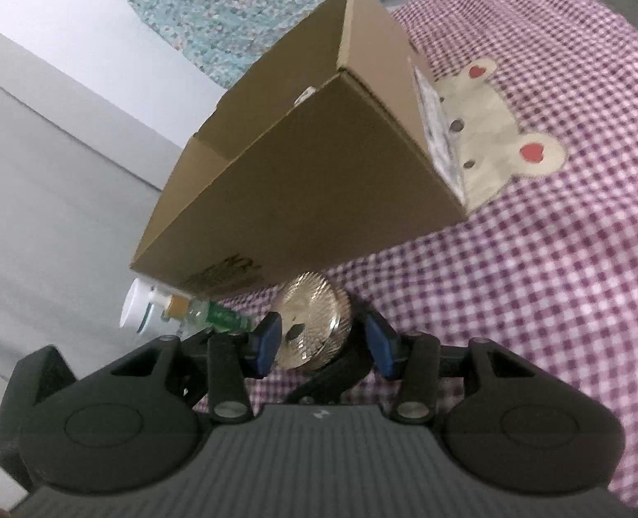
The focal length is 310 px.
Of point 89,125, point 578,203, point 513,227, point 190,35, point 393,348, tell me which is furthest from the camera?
point 190,35

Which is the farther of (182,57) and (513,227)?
(182,57)

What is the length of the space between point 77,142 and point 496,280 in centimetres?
153.9

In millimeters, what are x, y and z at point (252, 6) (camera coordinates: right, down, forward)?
(-299, -1105, 993)

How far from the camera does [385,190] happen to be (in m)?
0.155

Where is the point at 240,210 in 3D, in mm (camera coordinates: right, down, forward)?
(-49, -29, 186)

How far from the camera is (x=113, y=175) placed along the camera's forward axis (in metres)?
1.119

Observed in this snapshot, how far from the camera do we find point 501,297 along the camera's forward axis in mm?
134

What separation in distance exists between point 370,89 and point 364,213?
0.080 meters

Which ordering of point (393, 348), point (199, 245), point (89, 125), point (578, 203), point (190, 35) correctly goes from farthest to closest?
point (190, 35) > point (89, 125) > point (199, 245) > point (578, 203) > point (393, 348)

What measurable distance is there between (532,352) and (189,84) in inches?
62.17

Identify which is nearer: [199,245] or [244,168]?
[244,168]

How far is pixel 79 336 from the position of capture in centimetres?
93.0

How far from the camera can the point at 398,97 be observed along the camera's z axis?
0.432 ft

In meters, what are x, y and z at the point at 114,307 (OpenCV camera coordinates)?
(-0.854, 0.216, 1.078)

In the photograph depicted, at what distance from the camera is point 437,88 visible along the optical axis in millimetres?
236

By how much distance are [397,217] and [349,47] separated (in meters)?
0.099

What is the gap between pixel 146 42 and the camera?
103.8 centimetres

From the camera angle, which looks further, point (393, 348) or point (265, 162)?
point (265, 162)

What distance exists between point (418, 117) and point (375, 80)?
1.60 inches

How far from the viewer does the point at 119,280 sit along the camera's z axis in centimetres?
111.2

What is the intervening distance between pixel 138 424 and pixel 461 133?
241 mm

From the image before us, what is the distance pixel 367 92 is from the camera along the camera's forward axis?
0.108 m
